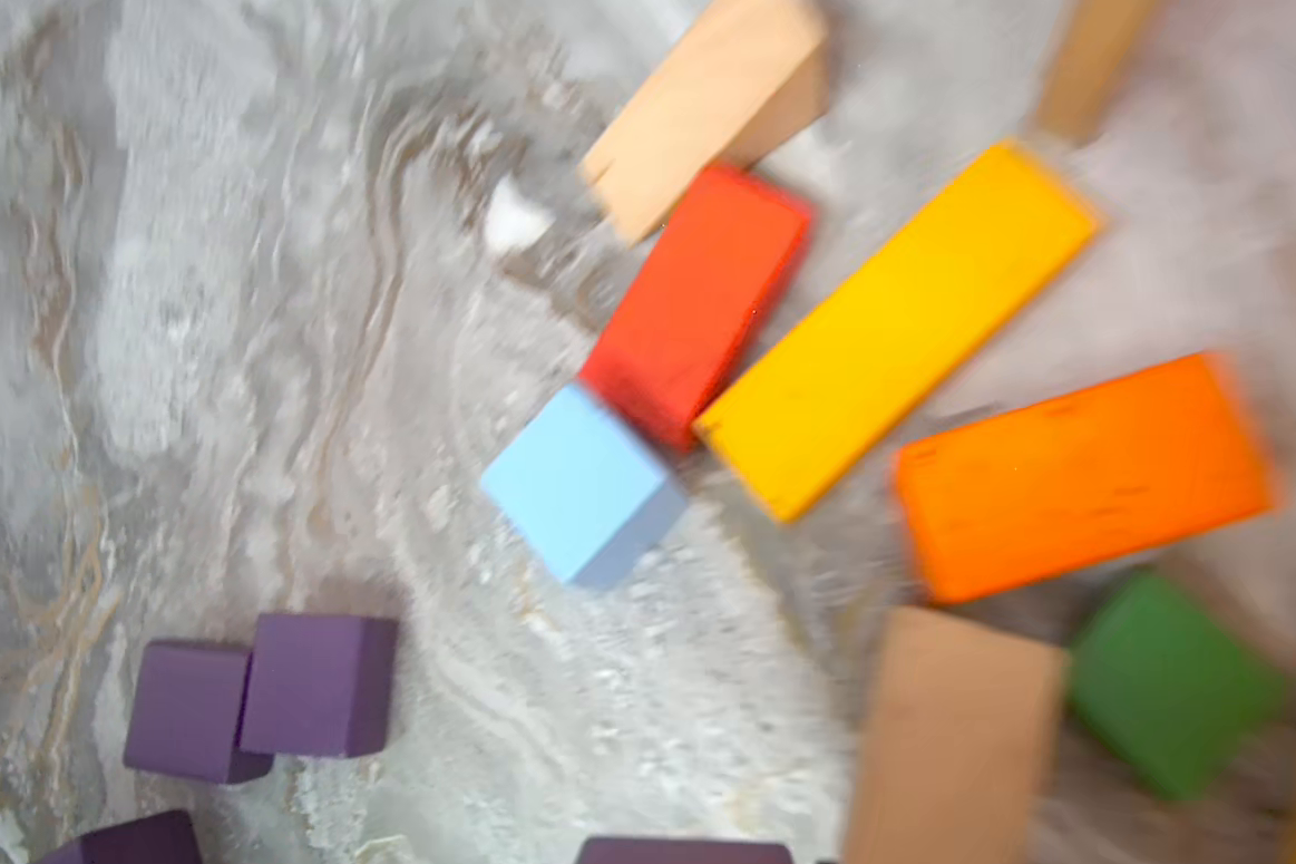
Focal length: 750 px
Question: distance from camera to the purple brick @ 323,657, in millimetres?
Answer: The purple brick @ 323,657 is at a depth of 177 mm.

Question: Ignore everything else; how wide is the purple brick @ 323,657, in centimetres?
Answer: The physical width of the purple brick @ 323,657 comes out to 3.3 cm.

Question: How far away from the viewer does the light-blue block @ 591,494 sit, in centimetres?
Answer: From where the picture was taken, the light-blue block @ 591,494 is about 15.5 cm away.

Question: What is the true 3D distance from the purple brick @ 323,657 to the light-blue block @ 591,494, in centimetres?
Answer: The actual distance between the purple brick @ 323,657 and the light-blue block @ 591,494 is close to 7.7 cm.

